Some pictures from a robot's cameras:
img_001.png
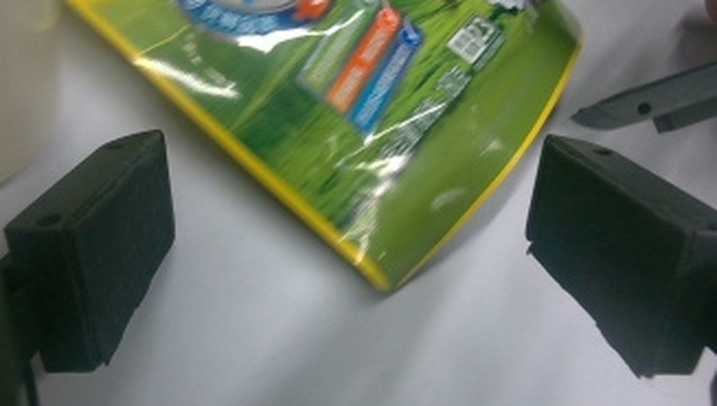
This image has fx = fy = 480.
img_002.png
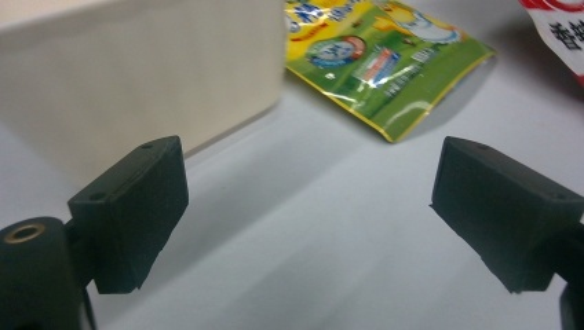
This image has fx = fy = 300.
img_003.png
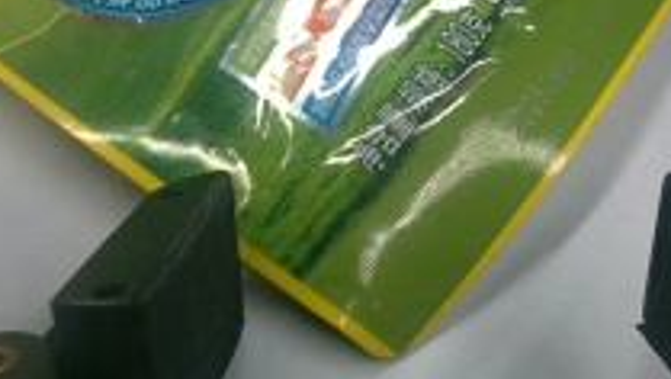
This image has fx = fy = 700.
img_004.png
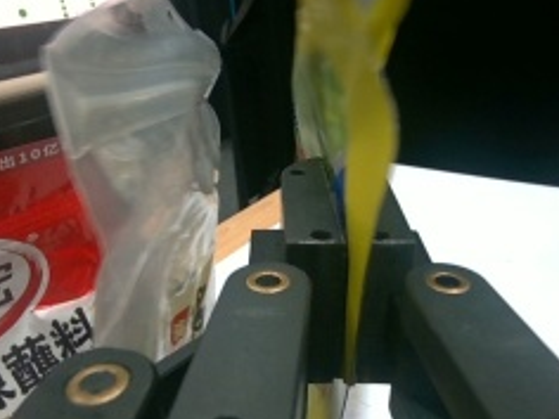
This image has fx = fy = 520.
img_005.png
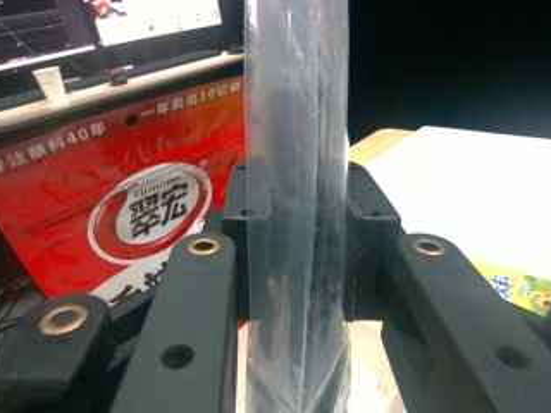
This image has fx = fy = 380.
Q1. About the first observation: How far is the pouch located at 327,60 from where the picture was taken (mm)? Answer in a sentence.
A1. The pouch located at 327,60 has a depth from the camera of 109 millimeters.

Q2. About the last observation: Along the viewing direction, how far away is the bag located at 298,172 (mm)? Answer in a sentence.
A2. From where the picture was taken, the bag located at 298,172 is about 76 millimeters away.

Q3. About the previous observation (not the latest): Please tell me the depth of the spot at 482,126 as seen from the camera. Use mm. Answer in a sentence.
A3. Seen from the camera, the spot at 482,126 lies at a depth of 845 millimeters.

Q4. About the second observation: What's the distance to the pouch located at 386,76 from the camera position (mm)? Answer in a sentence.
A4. The camera's distance to the pouch located at 386,76 comes out to 190 millimeters.

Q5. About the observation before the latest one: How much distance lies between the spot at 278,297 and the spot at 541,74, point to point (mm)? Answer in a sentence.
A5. The direct distance between the spot at 278,297 and the spot at 541,74 works out to 815 millimeters.

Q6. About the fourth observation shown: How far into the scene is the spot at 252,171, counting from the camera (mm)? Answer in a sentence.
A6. Seen from the camera, the spot at 252,171 lies at a depth of 1798 millimeters.

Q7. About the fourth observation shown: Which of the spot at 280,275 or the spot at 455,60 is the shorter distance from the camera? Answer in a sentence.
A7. Of the spot at 280,275 and the spot at 455,60, the one in front from the camera's view is the spot at 280,275.

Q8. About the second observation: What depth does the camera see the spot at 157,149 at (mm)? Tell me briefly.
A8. The spot at 157,149 sits 85 millimeters from the camera.

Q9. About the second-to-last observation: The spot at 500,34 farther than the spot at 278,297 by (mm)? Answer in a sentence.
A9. The front-to-back separation from the spot at 278,297 back to the spot at 500,34 is 703 millimeters.

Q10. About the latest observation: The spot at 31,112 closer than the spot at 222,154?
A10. Nope

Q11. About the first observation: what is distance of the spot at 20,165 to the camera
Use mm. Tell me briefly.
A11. The spot at 20,165 is at a depth of 86 millimeters.

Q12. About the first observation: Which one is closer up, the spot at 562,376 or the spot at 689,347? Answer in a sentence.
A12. Comparing the spot at 562,376 with the spot at 689,347, the nearer to the camera is the spot at 689,347.

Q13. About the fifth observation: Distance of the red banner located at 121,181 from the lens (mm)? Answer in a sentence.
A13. The camera is separated from the red banner located at 121,181 by 215 millimeters.

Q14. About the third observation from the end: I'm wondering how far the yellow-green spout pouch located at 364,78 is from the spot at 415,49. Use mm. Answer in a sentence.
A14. As the crow flies, the spot at 415,49 to the yellow-green spout pouch located at 364,78 is 10 millimeters.

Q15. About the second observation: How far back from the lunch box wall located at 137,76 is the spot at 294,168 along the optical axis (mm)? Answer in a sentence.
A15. The range offset of the spot at 294,168 beyond the lunch box wall located at 137,76 is 55 millimeters.

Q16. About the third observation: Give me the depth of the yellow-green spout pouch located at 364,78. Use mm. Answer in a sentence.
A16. Seen from the camera, the yellow-green spout pouch located at 364,78 lies at a depth of 110 millimeters.

